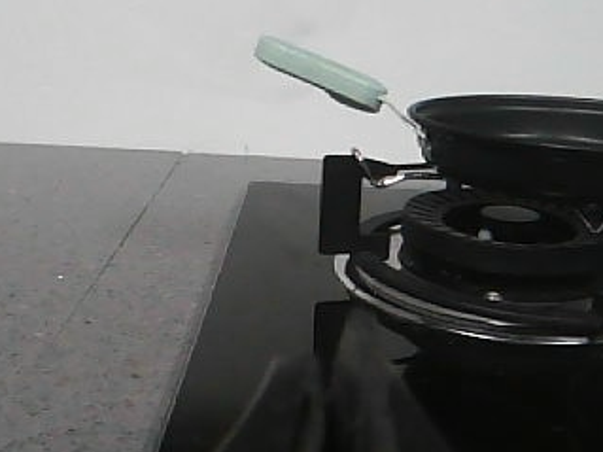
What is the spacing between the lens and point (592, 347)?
0.396 m

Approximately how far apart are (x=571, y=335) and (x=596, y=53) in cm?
38.3

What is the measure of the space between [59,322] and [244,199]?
218mm

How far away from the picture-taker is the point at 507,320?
15.58 inches

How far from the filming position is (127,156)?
725mm

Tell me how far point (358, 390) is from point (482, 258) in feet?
1.055

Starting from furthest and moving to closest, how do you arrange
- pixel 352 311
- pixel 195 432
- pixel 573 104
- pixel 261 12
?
1. pixel 261 12
2. pixel 573 104
3. pixel 352 311
4. pixel 195 432

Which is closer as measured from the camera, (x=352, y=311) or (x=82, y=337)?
(x=82, y=337)

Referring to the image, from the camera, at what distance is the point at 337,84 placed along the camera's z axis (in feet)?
1.239

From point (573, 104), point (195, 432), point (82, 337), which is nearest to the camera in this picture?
point (195, 432)

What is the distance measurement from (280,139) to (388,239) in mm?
296

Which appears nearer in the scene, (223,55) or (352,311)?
(352,311)

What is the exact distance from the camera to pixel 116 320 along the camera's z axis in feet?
1.376

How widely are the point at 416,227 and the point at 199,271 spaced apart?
0.384 ft

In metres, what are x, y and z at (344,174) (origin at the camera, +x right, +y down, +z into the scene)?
(0.021, -0.024, 0.443)

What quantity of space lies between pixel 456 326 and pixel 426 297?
20 millimetres

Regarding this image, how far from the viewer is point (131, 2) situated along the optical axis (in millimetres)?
711

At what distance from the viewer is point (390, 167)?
44.5cm

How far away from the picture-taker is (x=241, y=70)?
2.379ft

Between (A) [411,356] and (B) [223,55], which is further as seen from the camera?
(B) [223,55]

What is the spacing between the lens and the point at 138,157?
28.35 inches

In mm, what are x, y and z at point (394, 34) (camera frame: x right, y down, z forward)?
(72, -148, 714)

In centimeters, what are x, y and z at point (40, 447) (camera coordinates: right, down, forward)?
(-8.7, 7.4, 31.8)
